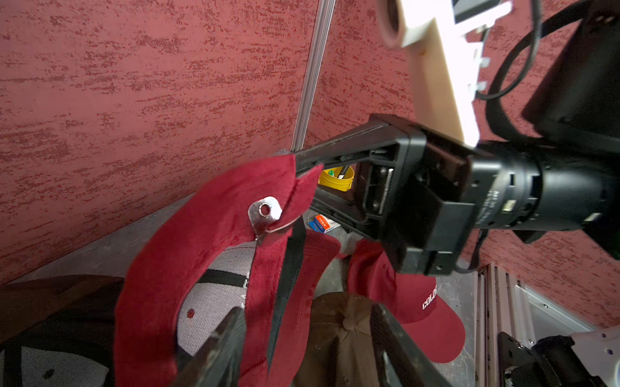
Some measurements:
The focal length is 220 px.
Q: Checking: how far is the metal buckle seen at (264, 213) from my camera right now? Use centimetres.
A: 11.5
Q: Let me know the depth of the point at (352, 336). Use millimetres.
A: 292
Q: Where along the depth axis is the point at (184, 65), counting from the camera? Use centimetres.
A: 40.2
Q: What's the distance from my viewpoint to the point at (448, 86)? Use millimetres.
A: 104
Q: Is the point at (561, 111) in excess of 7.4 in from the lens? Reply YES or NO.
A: NO.
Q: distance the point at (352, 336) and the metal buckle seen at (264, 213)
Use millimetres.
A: 260
